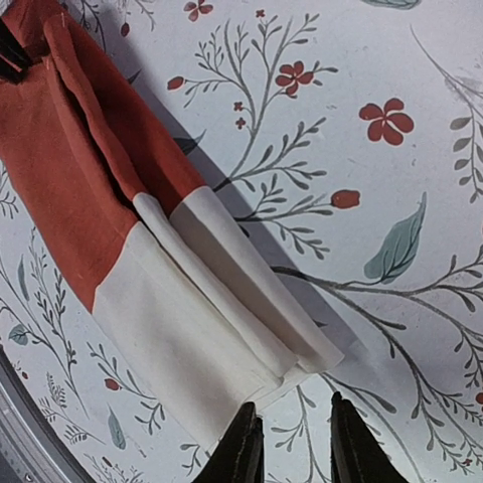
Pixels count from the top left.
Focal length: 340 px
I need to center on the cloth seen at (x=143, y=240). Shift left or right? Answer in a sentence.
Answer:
To reach the cloth seen at (x=143, y=240), the hand has to go left.
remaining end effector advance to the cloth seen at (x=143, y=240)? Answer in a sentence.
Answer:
Looking down the gripper's axis, the fingertips are behind the cloth seen at (x=143, y=240) by 3.8 centimeters.
